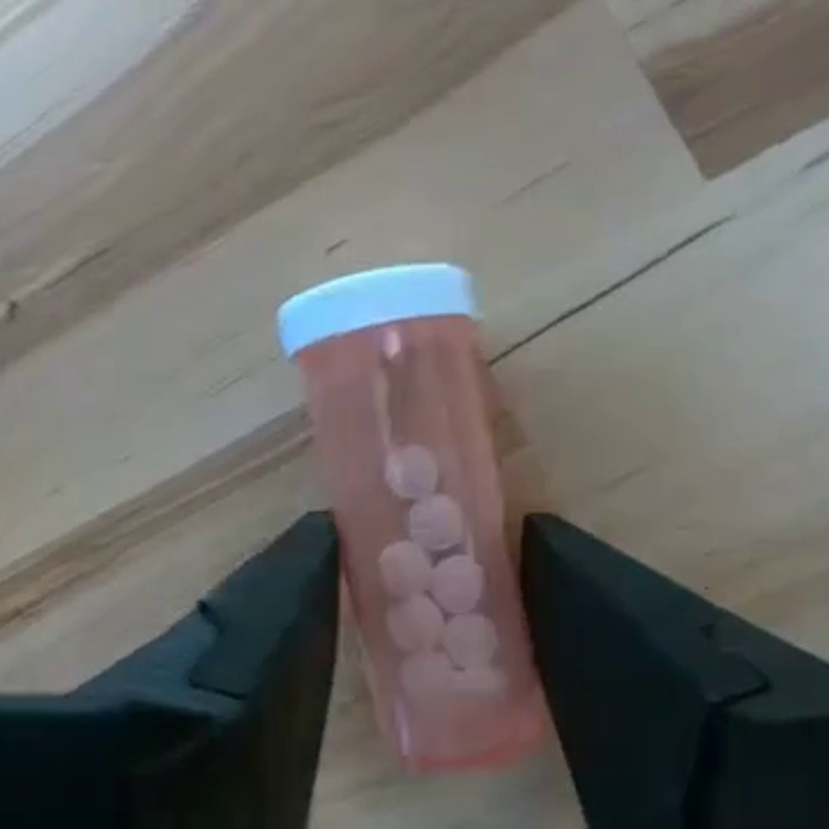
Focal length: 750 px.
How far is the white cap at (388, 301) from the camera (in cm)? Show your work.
Physical size ≈ 2.5 cm
Opposite edges: (277, 325), (473, 283)
Size in pixels = √((473 - 277)² + (325 - 283)²) = 200 px
Depth = focal length · physical size / size in pixels = 750 · 2.5 / 200 = 9.4 cm
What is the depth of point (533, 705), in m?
0.091
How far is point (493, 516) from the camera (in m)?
0.093
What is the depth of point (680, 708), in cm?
6.4
